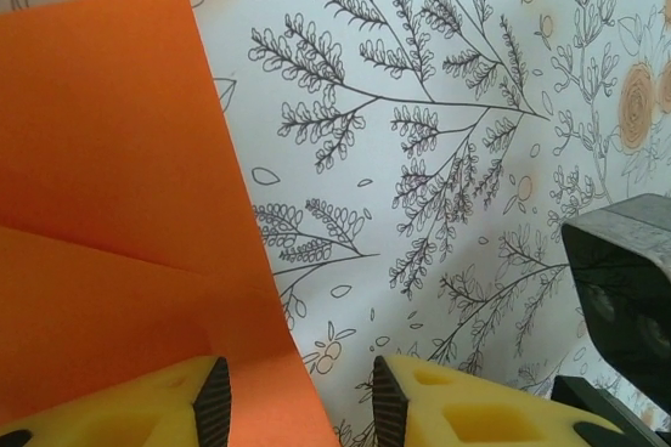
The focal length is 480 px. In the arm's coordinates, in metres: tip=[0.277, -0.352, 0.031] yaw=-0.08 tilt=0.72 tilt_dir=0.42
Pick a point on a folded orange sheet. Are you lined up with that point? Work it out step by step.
Folded orange sheet: pixel (83, 153)
Going straight down, the gripper lands at: (239, 337)
Offset right in the image ≈ -0.033 m
Offset up in the image ≈ 0.045 m
Image right, in the arm's axes = (cos(yaw), sin(yaw)) = (cos(-0.08), sin(-0.08)) = (0.997, -0.080)
Image up, in the arm's axes = (-sin(yaw), cos(yaw)) = (0.080, 0.997)
Move = offset right × image right + offset up × image up = -0.033 × (0.997, -0.080) + 0.045 × (0.080, 0.997) = (-0.029, 0.048) m
Goal = tip + move = (0.277, -0.352) + (-0.029, 0.048) = (0.248, -0.304) m
Length of the move = √((-0.029)² + 0.048²) = 0.056 m
Lined up (within 0.02 m)? 0.056 ≥ 0.02, so no
